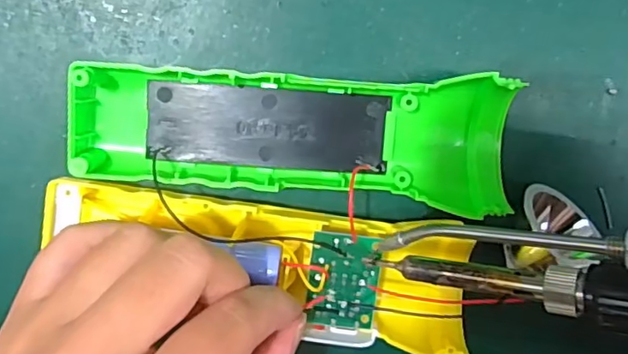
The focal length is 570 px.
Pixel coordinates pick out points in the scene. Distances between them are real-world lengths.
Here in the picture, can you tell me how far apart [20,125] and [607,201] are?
0.242m

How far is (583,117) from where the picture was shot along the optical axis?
23.6 cm

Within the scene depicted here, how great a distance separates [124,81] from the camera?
0.719ft

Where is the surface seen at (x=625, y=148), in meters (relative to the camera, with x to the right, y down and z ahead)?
(0.130, -0.012, 0.240)

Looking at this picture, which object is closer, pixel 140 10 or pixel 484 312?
pixel 140 10

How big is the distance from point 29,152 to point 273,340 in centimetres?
12.2

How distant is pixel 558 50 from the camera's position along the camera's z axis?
0.750 ft

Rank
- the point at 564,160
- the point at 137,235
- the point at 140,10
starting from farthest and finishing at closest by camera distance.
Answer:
the point at 564,160, the point at 140,10, the point at 137,235

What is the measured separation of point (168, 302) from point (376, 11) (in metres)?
0.135

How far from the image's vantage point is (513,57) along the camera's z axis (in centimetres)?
22.9

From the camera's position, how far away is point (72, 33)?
217 mm

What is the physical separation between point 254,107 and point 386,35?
0.060 metres

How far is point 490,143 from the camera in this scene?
22.9 centimetres

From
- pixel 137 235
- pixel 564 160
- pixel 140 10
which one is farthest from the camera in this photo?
pixel 564 160

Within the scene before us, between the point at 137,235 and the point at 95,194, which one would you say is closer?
the point at 137,235

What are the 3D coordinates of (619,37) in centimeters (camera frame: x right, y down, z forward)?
(12.4, -5.7, 22.9)

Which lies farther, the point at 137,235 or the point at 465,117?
the point at 465,117

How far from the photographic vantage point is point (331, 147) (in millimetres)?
225

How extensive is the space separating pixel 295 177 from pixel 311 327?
0.185 ft

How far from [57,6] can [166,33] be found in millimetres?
42

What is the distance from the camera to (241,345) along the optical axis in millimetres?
163

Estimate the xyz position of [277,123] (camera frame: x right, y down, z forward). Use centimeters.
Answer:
(-1.4, -2.1, 22.3)

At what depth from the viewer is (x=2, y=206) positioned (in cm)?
22.8
